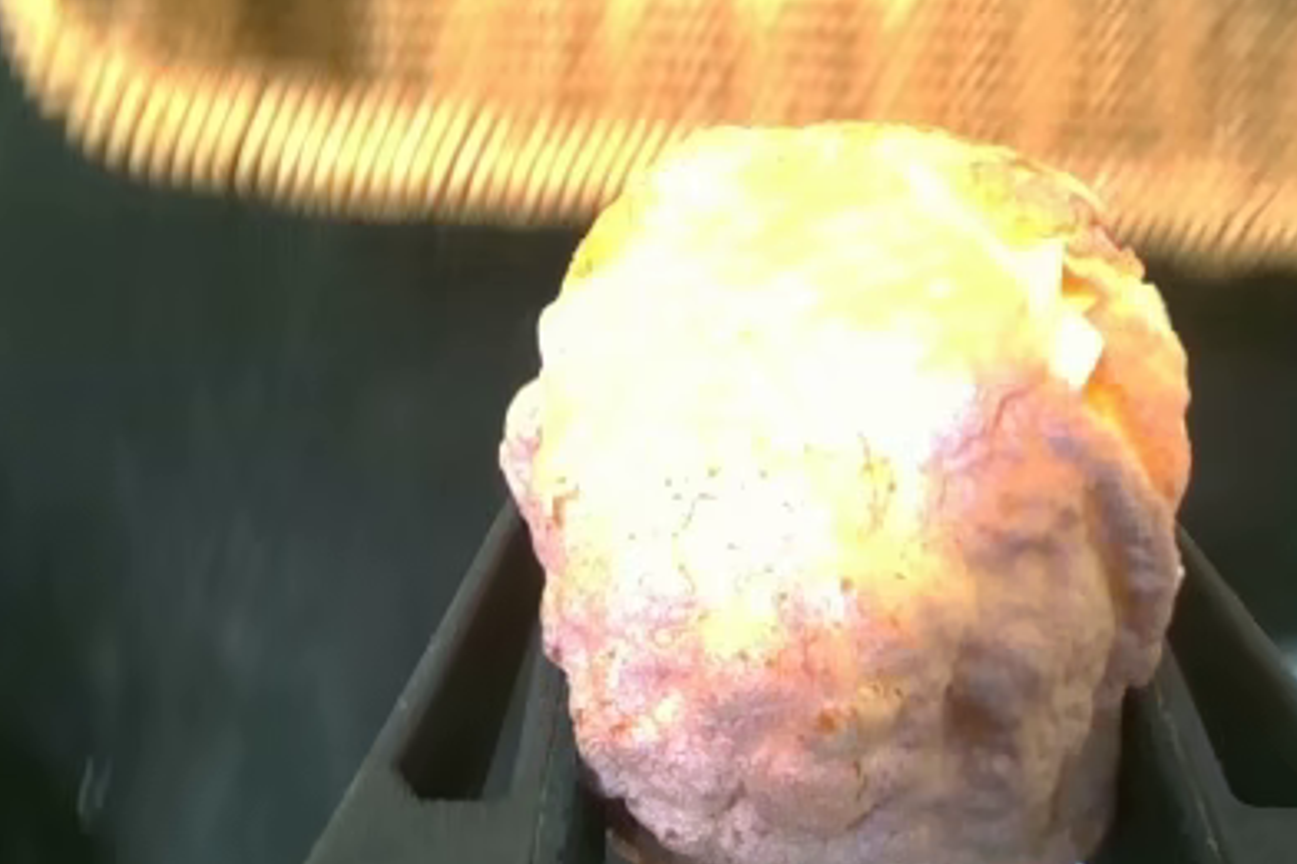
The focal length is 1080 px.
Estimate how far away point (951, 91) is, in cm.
22.3
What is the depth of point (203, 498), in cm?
24.1
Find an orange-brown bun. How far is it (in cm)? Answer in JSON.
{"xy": [838, 521], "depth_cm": 7.3}
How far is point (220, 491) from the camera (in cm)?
24.1
